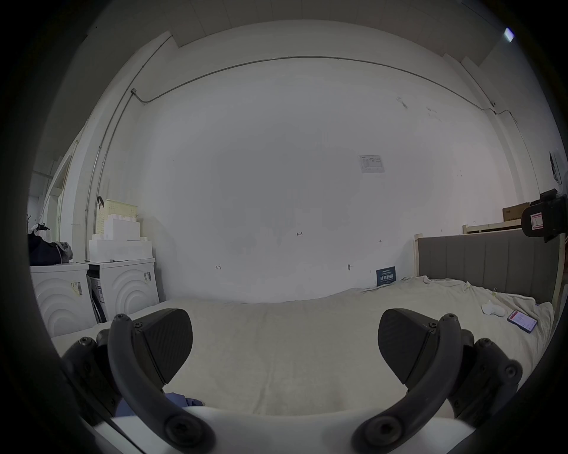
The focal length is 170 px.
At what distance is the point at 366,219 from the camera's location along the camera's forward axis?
3.843 feet

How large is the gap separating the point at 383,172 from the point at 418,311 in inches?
43.00

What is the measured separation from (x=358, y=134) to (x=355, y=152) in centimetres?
21.1

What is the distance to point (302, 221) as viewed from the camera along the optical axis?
3.932 ft

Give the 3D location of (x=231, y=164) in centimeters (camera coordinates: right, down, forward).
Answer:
(-43.9, -52.3, 127.6)

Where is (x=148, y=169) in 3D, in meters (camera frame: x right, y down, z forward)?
(-1.467, -0.632, 1.353)

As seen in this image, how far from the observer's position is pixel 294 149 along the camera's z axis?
4.111 ft

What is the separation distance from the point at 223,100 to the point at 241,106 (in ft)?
0.89

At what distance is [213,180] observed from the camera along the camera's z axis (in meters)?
1.27

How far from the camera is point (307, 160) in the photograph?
123.9 centimetres

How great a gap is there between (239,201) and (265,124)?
733mm

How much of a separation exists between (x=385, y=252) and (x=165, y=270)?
1.87m

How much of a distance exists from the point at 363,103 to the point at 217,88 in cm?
161.0

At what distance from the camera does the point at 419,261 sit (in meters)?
0.99

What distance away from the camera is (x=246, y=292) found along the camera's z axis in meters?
1.17

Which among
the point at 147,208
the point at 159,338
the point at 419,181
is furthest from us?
the point at 147,208

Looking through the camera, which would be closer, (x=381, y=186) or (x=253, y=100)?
(x=381, y=186)

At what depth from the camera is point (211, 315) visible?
0.84 meters

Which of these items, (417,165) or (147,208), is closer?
(417,165)

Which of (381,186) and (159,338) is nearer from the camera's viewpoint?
(159,338)

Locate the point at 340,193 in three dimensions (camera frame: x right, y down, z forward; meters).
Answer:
(0.425, -0.257, 1.201)

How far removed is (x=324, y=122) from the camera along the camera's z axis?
4.145ft

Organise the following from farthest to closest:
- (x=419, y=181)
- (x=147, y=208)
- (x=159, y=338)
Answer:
(x=147, y=208), (x=419, y=181), (x=159, y=338)
